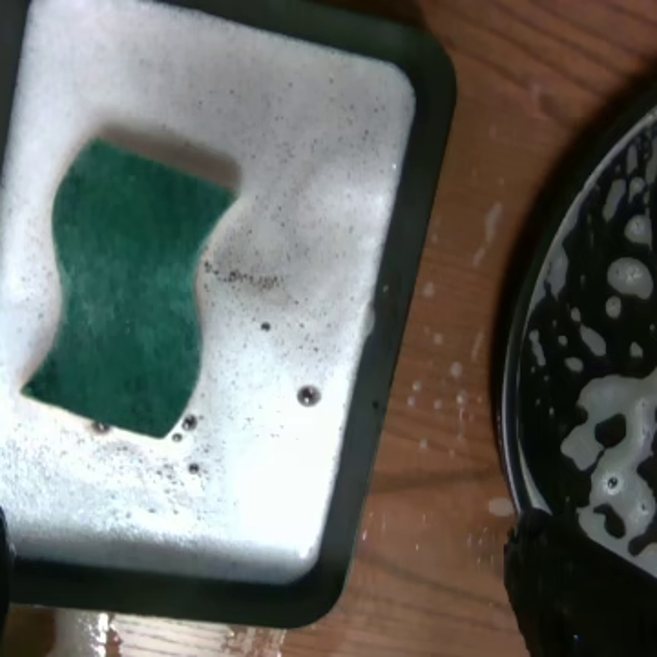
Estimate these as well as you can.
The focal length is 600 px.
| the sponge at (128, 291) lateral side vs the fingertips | left |
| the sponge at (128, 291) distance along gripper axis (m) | 0.17 |
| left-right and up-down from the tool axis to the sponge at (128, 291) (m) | left by 0.06, down by 0.03 |
